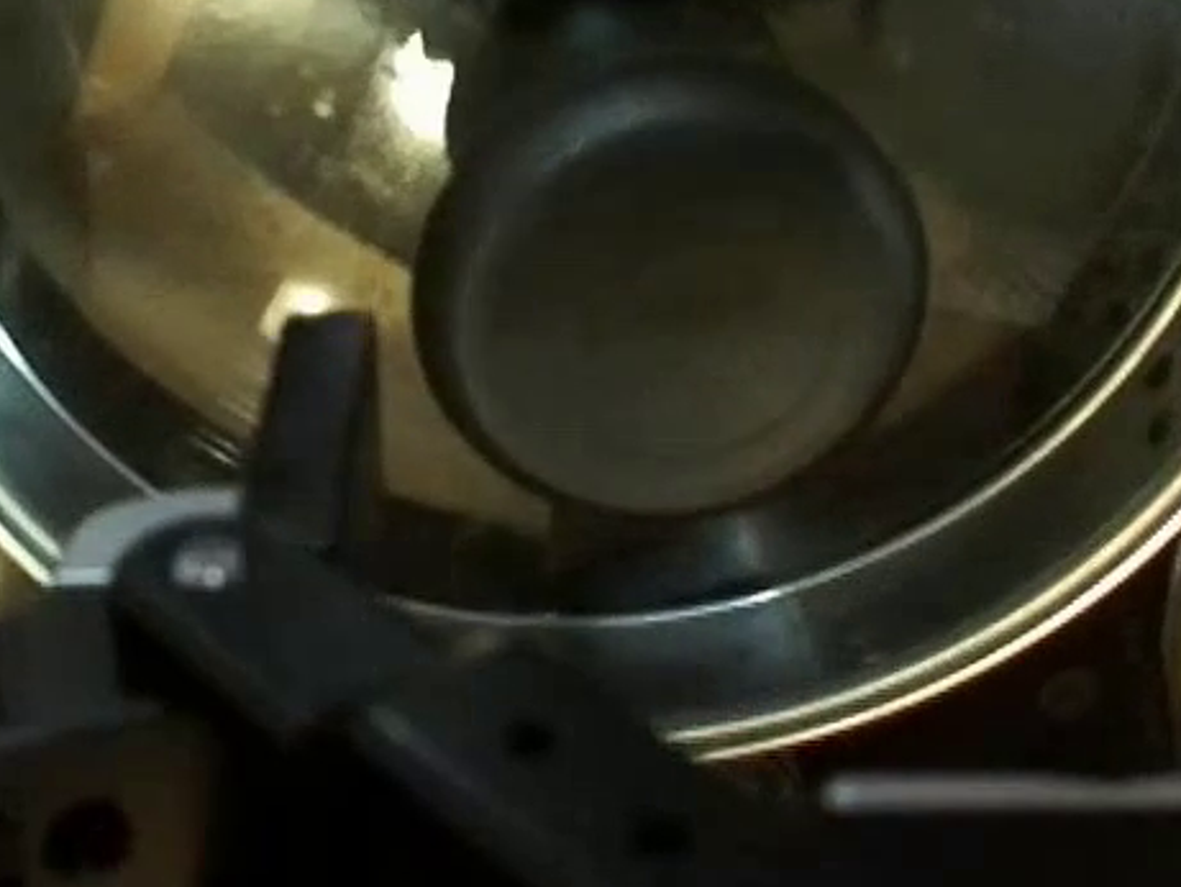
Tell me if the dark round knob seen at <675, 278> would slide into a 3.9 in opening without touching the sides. yes
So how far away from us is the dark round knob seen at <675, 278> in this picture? 183 mm or so.
